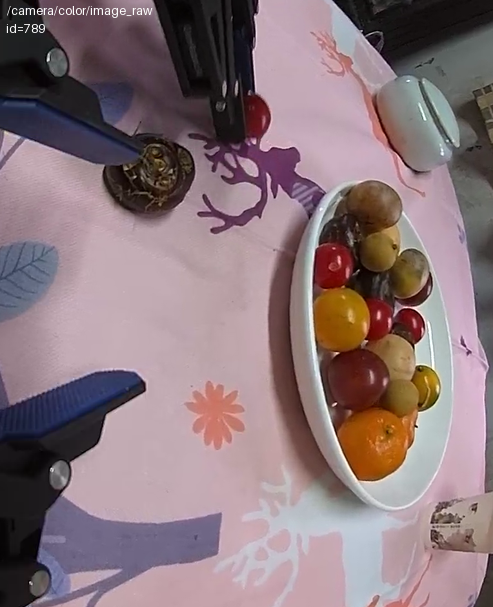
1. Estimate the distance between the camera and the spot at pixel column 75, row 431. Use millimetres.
84
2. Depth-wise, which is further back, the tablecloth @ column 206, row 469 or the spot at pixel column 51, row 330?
tablecloth @ column 206, row 469
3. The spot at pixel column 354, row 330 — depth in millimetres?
225
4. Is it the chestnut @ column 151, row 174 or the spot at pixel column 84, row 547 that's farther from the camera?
chestnut @ column 151, row 174
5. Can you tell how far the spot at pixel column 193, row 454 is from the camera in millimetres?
175
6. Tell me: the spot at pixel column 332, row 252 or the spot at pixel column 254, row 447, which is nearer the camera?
spot at pixel column 254, row 447
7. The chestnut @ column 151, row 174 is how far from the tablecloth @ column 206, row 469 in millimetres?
140
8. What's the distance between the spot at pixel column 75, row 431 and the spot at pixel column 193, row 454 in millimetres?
101
